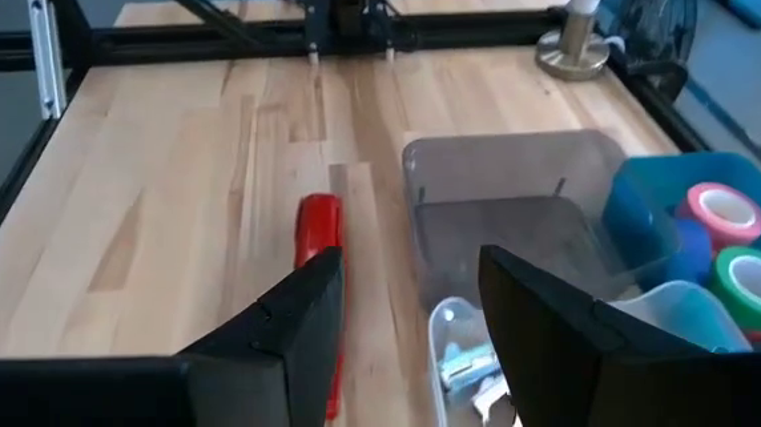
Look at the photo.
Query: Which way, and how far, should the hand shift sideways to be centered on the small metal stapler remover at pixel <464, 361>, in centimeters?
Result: right 5.3 centimeters
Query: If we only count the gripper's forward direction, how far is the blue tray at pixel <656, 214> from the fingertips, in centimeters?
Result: 21.6 centimeters
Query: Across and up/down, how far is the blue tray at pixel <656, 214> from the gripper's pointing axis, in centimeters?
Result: right 21.3 centimeters, down 8.5 centimeters
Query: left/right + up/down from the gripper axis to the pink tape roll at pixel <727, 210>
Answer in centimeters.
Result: right 29.9 centimeters, down 9.6 centimeters
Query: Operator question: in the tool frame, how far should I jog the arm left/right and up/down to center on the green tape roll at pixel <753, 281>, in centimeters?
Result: right 28.3 centimeters, down 12.9 centimeters
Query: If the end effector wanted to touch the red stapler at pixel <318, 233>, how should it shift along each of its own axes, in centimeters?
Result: left 5.8 centimeters, down 10.2 centimeters, forward 21.8 centimeters
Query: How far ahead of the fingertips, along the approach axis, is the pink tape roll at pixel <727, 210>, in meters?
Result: 0.250 meters
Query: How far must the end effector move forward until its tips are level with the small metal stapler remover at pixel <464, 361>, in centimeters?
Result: 14.8 centimeters
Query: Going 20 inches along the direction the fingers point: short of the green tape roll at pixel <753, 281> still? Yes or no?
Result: no
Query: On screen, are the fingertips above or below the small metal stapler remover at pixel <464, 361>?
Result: above
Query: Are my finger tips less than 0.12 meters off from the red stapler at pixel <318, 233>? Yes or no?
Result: no
